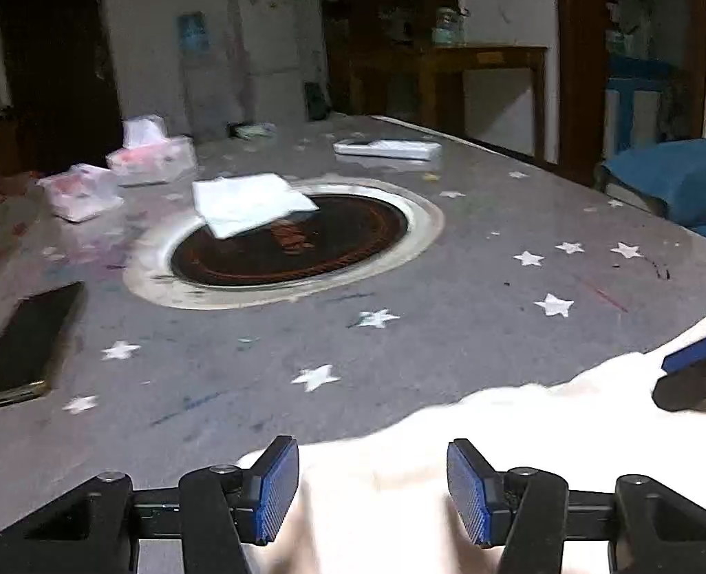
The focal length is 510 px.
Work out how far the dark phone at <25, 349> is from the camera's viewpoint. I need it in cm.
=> Estimated at 33.2 cm.
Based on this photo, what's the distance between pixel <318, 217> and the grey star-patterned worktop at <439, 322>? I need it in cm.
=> roughly 24.7 cm
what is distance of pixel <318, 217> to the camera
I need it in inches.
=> Depth: 20.9 in.
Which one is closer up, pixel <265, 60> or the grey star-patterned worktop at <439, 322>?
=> It's the grey star-patterned worktop at <439, 322>.
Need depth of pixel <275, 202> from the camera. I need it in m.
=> It's roughly 0.576 m from the lens.
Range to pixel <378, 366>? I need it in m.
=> About 0.288 m from the camera.
